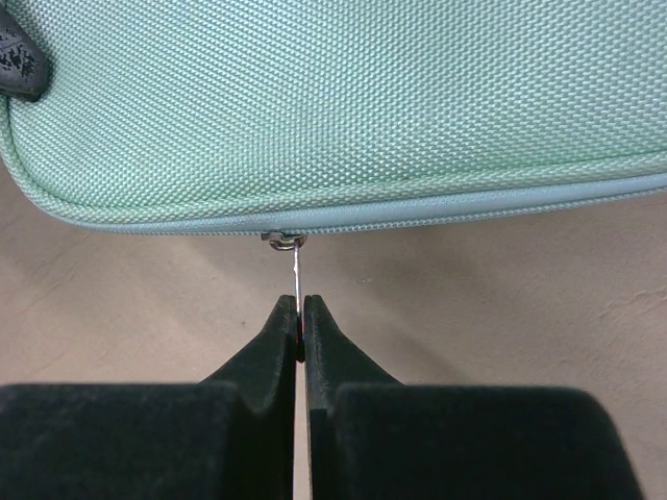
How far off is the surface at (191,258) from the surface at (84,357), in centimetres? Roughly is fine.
~8 centimetres
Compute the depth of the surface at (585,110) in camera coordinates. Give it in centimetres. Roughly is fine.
~11 centimetres
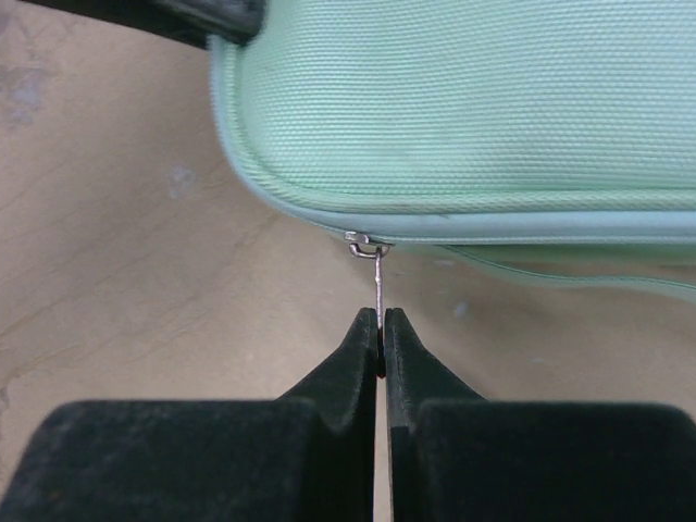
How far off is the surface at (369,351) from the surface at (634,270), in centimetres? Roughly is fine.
~14 centimetres
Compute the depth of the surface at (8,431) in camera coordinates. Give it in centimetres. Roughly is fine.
~25 centimetres
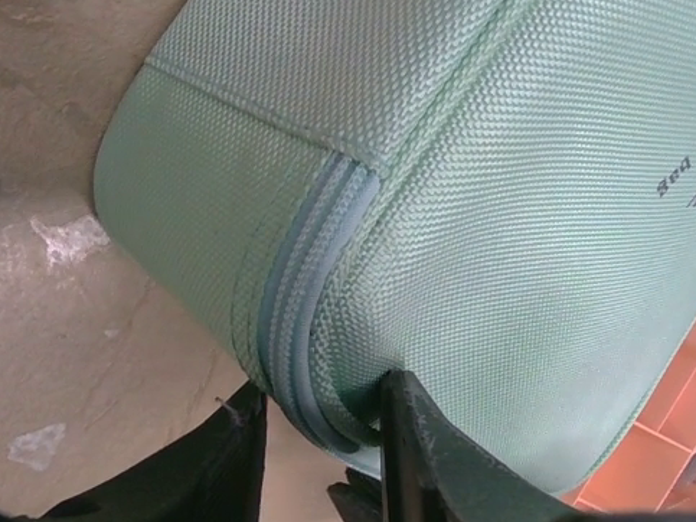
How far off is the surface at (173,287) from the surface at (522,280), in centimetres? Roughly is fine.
~9 centimetres
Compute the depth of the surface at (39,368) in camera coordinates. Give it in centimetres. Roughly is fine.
~18 centimetres
